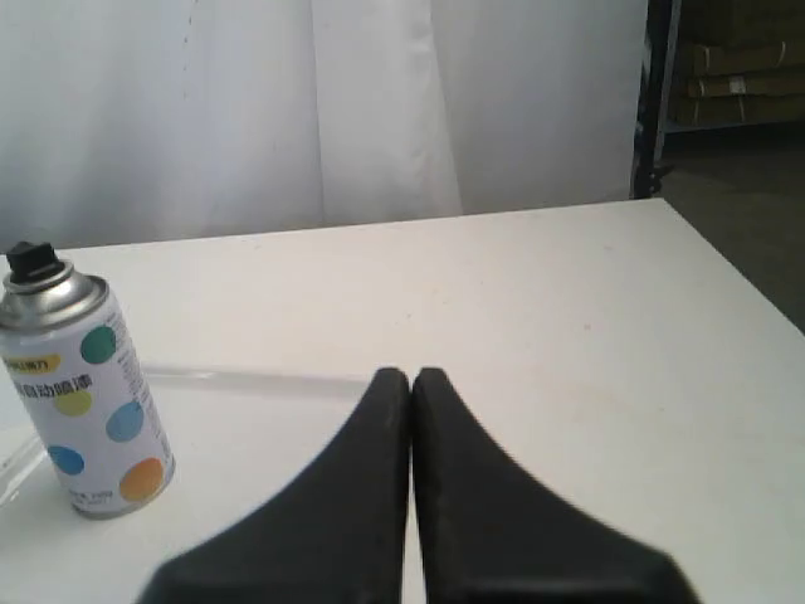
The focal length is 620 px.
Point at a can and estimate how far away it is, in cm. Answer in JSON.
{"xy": [68, 355], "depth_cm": 31.2}
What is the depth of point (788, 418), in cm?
40.1
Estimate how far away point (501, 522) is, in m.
0.07
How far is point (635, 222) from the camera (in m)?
0.69
